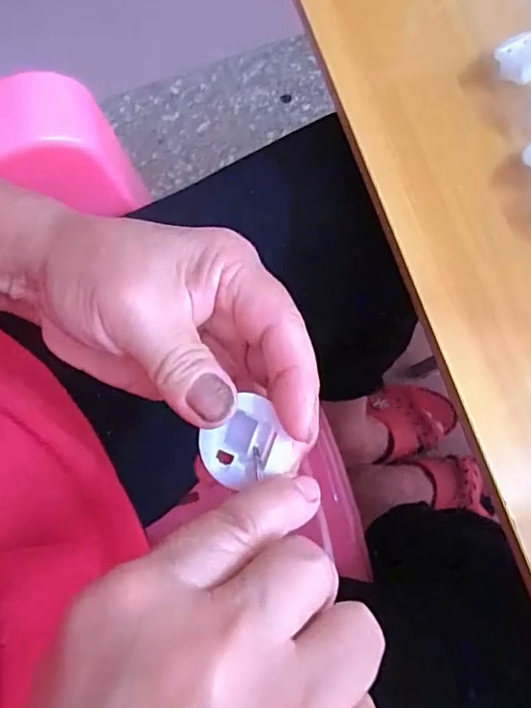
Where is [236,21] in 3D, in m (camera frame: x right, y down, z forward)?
(-0.073, -0.829, 1.358)

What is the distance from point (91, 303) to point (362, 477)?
469 millimetres

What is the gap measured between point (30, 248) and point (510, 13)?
0.950 ft

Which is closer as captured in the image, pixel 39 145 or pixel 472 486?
pixel 39 145

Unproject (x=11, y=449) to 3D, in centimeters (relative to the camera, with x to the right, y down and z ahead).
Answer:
(-11.4, 4.2, 26.1)

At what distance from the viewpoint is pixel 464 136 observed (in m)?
0.28

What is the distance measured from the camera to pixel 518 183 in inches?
10.69

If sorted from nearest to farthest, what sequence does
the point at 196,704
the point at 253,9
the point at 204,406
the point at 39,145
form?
the point at 196,704 → the point at 204,406 → the point at 39,145 → the point at 253,9

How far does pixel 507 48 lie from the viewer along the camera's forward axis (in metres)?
0.28

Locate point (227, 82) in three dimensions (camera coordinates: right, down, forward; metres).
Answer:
(-0.060, -0.431, 0.873)

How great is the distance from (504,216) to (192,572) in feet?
0.71

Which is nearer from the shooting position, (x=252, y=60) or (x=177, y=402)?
(x=177, y=402)

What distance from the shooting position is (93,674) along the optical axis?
0.421ft

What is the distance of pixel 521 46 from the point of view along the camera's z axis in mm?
273

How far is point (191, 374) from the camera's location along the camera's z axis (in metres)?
0.20

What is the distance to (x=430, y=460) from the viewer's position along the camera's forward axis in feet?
2.21

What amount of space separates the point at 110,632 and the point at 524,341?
0.21 m

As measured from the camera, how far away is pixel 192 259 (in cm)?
20.5

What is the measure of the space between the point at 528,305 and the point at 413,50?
0.17 meters

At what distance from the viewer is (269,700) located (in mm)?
127

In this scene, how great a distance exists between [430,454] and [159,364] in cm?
56.3

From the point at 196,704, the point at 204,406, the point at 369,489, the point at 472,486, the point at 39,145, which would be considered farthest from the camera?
the point at 472,486

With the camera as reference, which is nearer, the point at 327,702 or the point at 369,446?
the point at 327,702
